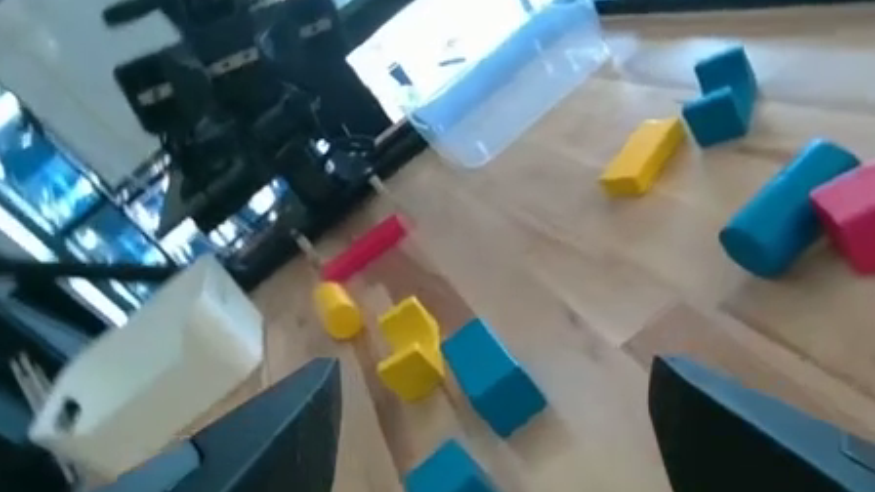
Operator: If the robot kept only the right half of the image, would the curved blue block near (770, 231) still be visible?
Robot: yes
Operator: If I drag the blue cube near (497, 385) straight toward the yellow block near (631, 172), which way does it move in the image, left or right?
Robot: right
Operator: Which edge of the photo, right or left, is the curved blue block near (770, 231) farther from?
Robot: left
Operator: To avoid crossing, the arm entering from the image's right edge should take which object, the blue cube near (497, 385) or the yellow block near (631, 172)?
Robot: the yellow block
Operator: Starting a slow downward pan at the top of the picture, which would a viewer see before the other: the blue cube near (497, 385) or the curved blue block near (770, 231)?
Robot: the curved blue block
